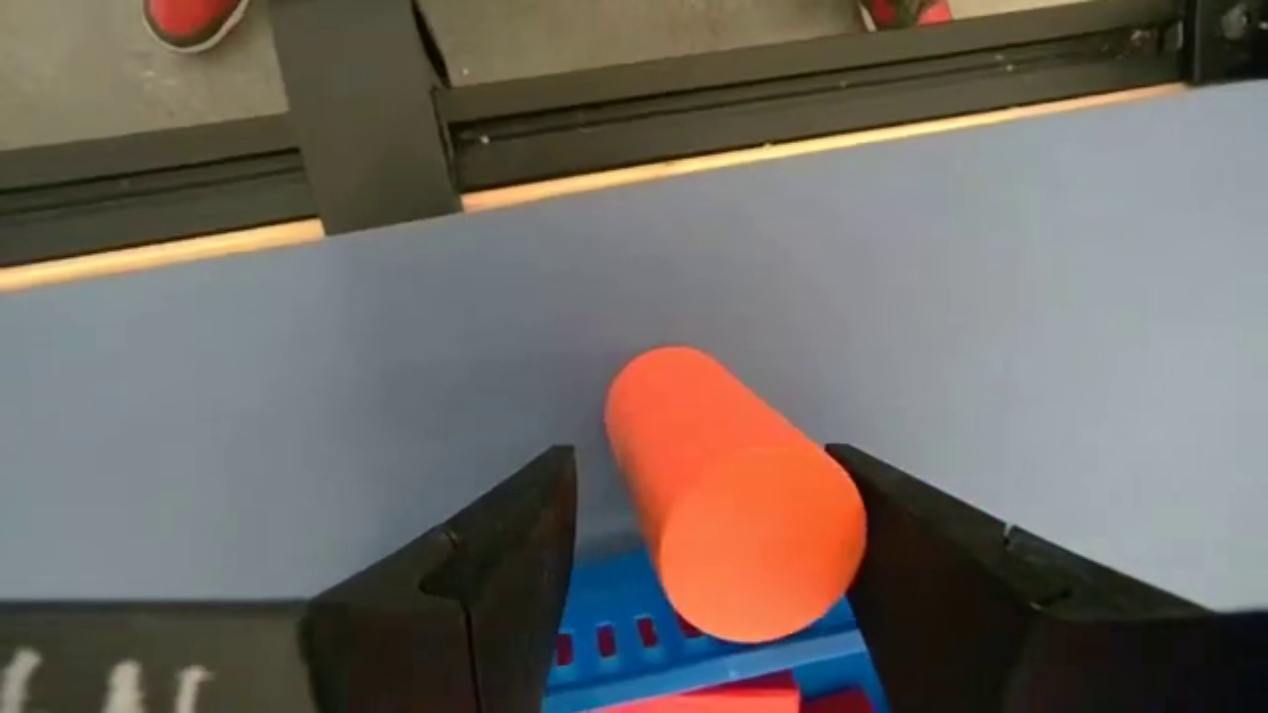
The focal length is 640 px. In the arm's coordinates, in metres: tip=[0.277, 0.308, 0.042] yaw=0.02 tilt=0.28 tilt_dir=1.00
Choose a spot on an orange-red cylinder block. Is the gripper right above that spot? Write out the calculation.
Orange-red cylinder block: at (732, 486)
Spot straight below the gripper: (698, 465)
Error right in the image ≈ -0.003 m
Error up in the image ≈ 0.006 m, after correcting for the viewing angle (in raw pixels, the point is below the landing spot)
Image right, in the arm's axes = (cos(yaw), sin(yaw)) = (cos(0.02), sin(0.02)) = (1.000, 0.020)
Image up, in the arm's axes = (-sin(yaw), cos(yaw)) = (-0.020, 1.000)
Move = error right × image right + error up × image up = -0.003 × (1.000, 0.020) + 0.006 × (-0.020, 1.000) = (-0.003, 0.006) m
Target = tip + move = (0.277, 0.308) + (-0.003, 0.006) = (0.274, 0.314) m
Distance to move = √((-0.003)² + 0.006²) = 0.007 m
Lined up (within 0.02 m)? 0.007 < 0.02, so yes
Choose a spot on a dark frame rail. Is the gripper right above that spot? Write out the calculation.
Dark frame rail: at (793, 90)
Spot straight below the gripper: (698, 465)
Error right in the image ≈ 0.028 m
Error up in the image ≈ 0.071 m
Image right, in the arm's axes = (cos(yaw), sin(yaw)) = (cos(0.02), sin(0.02)) = (1.000, 0.020)
Image up, in the arm's axes = (-sin(yaw), cos(yaw)) = (-0.020, 1.000)
Move = error right × image right + error up × image up = 0.028 × (1.000, 0.020) + 0.071 × (-0.020, 1.000) = (0.027, 0.072) m
Target = tip + move = (0.277, 0.308) + (0.027, 0.072) = (0.304, 0.380) m
Distance to move = √(0.027² + 0.072²) = 0.077 m
Lined up (within 0.02 m)? 0.077 ≥ 0.02, so no
